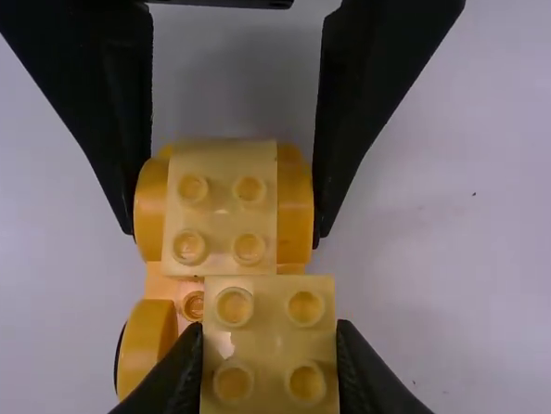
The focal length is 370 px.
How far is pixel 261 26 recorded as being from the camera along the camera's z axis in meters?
0.160

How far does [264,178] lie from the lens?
101mm

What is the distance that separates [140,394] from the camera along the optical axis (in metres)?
0.059

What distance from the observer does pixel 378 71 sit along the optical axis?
0.085 metres

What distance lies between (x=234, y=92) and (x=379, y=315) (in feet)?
0.344

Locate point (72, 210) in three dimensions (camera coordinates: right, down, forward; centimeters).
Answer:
(-7.9, 0.1, 14.0)

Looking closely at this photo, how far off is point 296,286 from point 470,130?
109 mm

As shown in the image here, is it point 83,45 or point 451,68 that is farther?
point 451,68

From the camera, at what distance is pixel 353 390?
7.1cm

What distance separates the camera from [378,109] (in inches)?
3.61

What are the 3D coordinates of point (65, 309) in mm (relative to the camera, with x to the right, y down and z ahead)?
(-77, 38, 130)

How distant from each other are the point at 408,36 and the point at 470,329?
10.3 centimetres

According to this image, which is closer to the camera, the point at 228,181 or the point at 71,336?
the point at 228,181

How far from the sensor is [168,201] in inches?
3.95

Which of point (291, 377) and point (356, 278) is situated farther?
point (356, 278)

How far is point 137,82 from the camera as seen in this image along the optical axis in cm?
10.9

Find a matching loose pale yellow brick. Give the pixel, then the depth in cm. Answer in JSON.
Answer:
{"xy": [268, 355], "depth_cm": 8.1}

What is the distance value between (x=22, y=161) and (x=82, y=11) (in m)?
0.093
